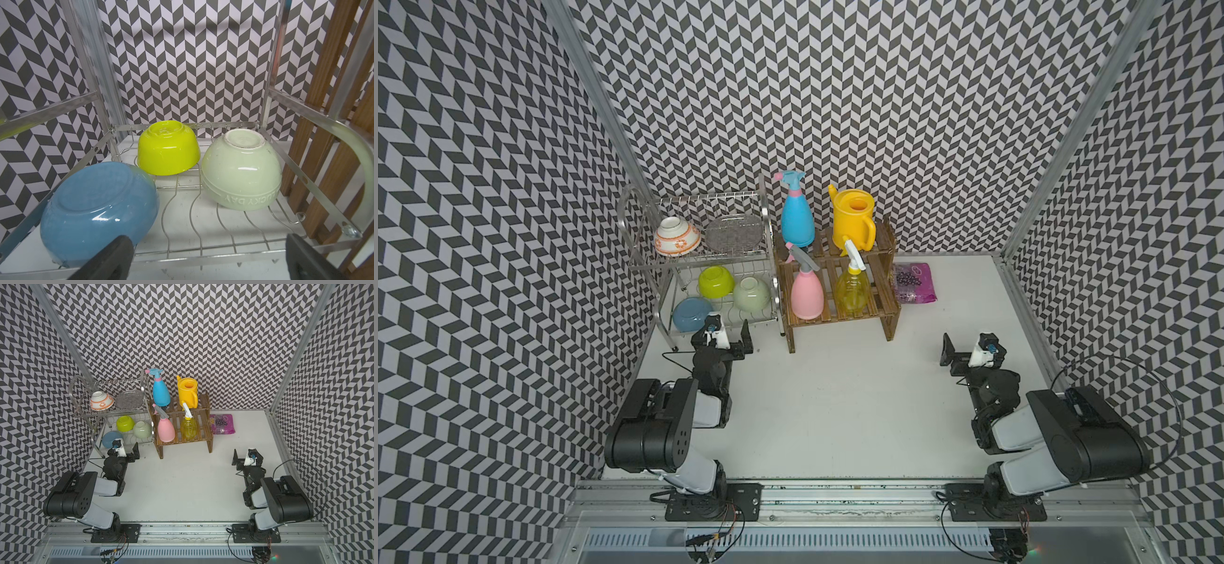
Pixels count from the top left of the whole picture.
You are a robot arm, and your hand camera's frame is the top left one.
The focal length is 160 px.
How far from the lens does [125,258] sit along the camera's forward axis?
0.085 metres

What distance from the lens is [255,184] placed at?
0.595 ft

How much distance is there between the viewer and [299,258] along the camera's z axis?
0.073 m

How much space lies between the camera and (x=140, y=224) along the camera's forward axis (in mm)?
165

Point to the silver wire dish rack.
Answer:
(226,244)

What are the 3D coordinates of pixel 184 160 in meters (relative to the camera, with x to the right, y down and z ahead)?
(-0.003, 0.033, 0.261)

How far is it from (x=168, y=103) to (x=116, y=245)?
0.405 m

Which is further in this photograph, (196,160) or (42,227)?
(196,160)

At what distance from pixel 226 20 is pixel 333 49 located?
0.248 m

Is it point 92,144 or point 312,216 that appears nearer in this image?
point 312,216

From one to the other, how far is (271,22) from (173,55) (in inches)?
8.88

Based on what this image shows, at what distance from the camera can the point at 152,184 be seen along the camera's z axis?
20.5 centimetres

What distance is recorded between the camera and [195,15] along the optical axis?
35.6 cm

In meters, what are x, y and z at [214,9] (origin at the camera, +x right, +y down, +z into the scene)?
(0.060, -0.262, 0.348)

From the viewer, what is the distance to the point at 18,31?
0.265 m

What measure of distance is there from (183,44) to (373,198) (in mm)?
404

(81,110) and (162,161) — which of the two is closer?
(162,161)

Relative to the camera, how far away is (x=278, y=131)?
46.4cm
